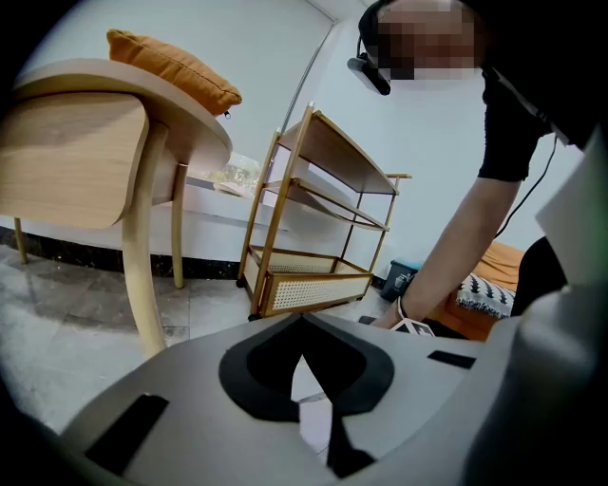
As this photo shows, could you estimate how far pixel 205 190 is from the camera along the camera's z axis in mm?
457

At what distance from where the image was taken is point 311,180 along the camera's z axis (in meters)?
0.73

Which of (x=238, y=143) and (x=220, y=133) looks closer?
(x=220, y=133)

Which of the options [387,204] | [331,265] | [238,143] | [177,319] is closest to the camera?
[177,319]

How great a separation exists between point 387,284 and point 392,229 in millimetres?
514

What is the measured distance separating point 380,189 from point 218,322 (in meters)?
0.94

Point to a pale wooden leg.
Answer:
(143,255)

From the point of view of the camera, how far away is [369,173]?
0.57 m

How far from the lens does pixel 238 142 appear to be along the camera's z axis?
2.035 feet

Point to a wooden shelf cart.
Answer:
(319, 238)

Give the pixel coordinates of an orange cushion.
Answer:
(177, 72)

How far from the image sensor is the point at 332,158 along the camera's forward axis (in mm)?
553

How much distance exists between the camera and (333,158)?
539 mm

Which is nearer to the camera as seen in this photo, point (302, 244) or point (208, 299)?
point (208, 299)

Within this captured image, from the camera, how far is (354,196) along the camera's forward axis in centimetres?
97.6

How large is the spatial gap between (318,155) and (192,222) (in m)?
0.58

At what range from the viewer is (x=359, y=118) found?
814mm

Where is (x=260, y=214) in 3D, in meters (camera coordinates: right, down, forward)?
(-0.183, -0.124, 0.611)

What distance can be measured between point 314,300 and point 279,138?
670 millimetres

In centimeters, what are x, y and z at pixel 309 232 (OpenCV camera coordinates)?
(3.9, -6.3, 80.8)
